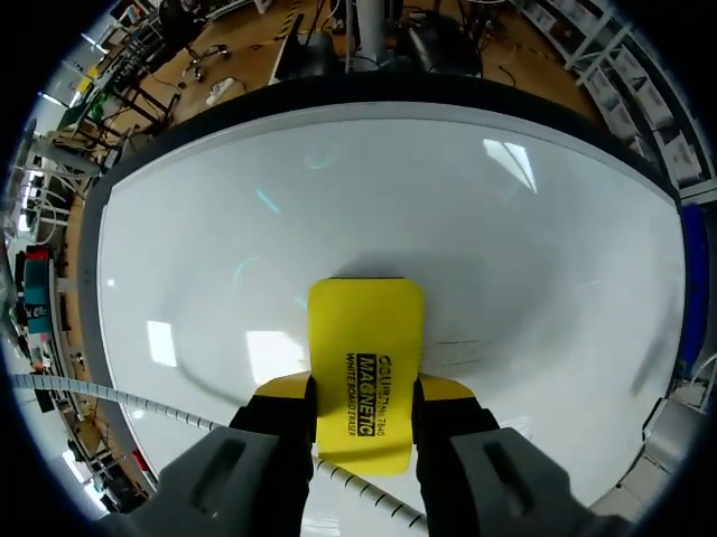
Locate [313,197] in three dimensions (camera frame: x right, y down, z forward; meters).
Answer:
(-0.029, -0.043, 0.127)

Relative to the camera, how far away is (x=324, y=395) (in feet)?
0.310

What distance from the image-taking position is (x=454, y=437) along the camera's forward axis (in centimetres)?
5.6

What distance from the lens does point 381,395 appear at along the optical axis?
0.093 meters

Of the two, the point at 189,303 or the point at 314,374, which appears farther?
the point at 189,303

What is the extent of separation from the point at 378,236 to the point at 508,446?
11.1 centimetres

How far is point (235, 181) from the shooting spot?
0.429 ft

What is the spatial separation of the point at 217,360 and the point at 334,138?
0.533ft

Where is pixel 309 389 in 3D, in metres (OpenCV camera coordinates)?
(-0.023, 0.049, 0.089)

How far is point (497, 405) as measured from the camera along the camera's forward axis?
0.382ft

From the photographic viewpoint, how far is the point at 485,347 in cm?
11.8

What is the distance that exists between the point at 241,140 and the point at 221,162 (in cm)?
2.1

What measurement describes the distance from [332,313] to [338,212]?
0.059m

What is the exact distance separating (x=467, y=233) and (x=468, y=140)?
0.203 ft

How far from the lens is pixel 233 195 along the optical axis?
13.1 cm

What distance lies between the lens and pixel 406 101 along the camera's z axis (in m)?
0.125

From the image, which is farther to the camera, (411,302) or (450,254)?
(450,254)

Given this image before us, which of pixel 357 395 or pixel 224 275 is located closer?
pixel 357 395

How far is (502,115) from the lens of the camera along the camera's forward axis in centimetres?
11.9

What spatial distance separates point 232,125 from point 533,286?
0.238 m

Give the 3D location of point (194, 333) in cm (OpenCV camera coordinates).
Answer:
(-11.9, 4.2, 13.1)
